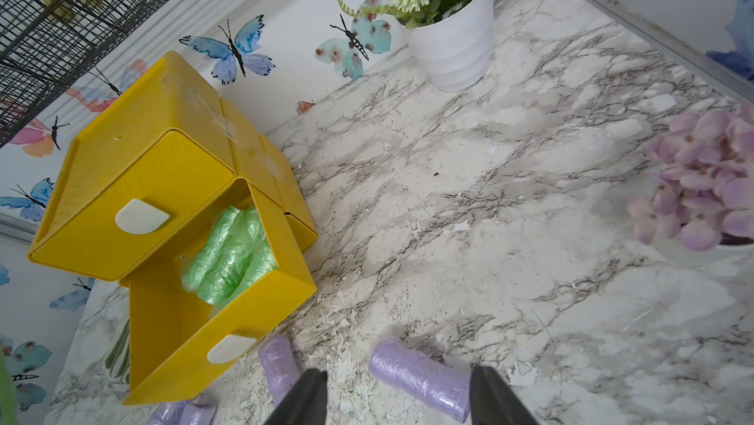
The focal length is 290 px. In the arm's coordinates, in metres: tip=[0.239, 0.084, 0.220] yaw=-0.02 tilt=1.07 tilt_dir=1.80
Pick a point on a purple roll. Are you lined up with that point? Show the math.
Purple roll: at (422, 383)
Going straight down, the gripper lands at: (489, 405)
Error right in the picture: about -0.051 m
Error up in the picture: about 0.015 m
Picture right, in the arm's axes = (cos(yaw), sin(yaw)) = (cos(-0.02), sin(-0.02)) = (1.000, -0.020)
Picture up, in the arm's axes = (-sin(yaw), cos(yaw)) = (0.020, 1.000)
Move = error right * picture right + error up * picture up = -0.051 * (1.000, -0.020) + 0.015 * (0.020, 1.000) = (-0.051, 0.016) m
New position = tip + move = (0.239, 0.084) + (-0.051, 0.016) = (0.188, 0.100) m
Distance to move = sqrt((-0.051)^2 + 0.016^2) = 0.053 m
Lined up (within 0.02 m)? 0.053 >= 0.02, so no
